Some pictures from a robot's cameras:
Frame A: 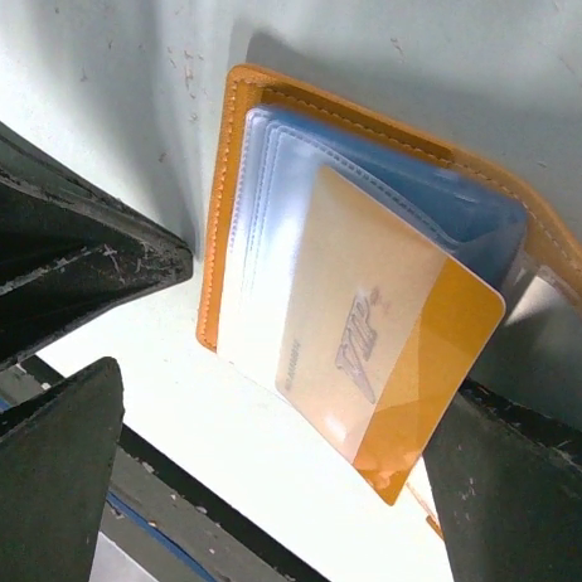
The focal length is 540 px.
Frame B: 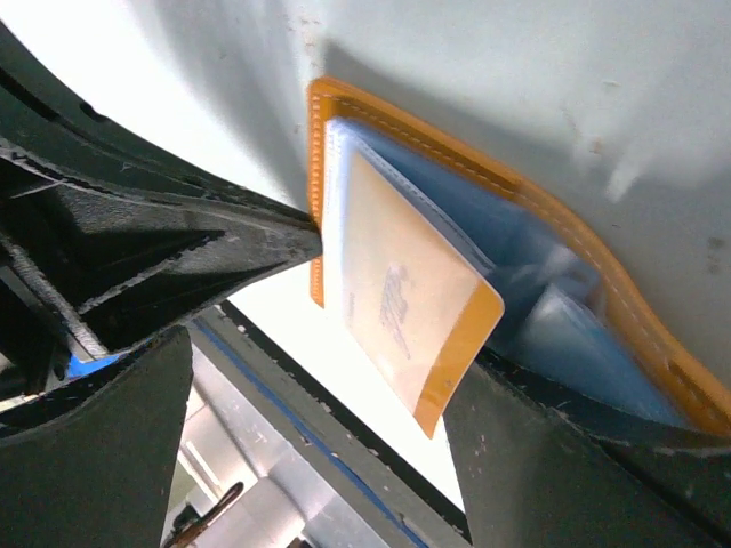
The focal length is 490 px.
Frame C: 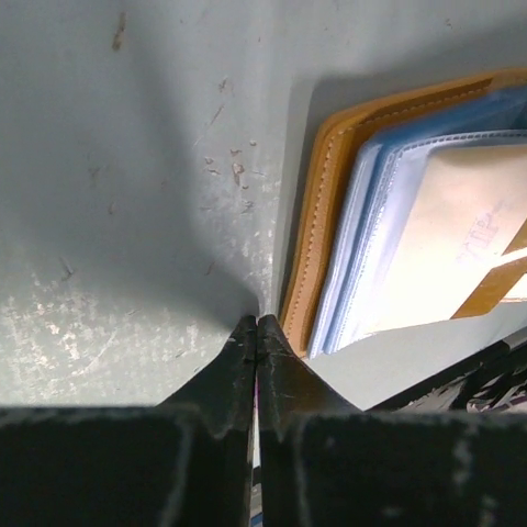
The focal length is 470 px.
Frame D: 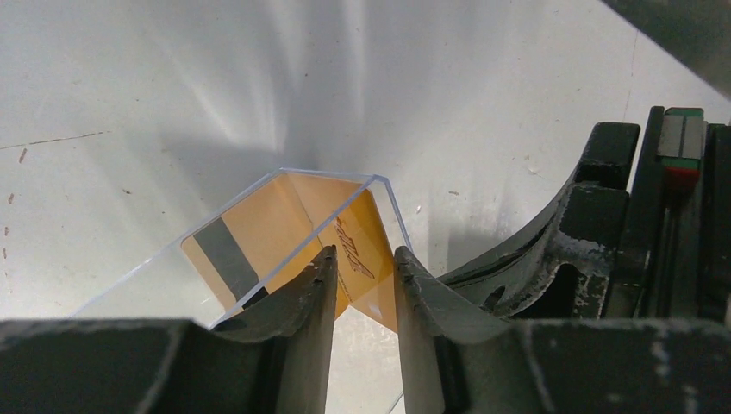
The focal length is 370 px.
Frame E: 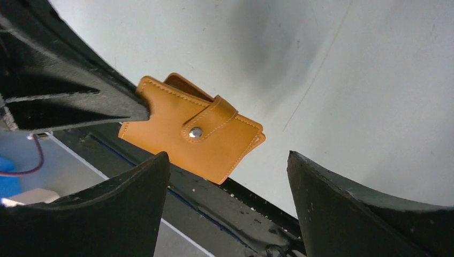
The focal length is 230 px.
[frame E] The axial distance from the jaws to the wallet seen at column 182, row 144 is 0.029 m.
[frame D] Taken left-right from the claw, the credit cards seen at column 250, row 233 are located 0.051 m to the left.
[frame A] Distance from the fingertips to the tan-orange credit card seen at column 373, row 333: 0.033 m.
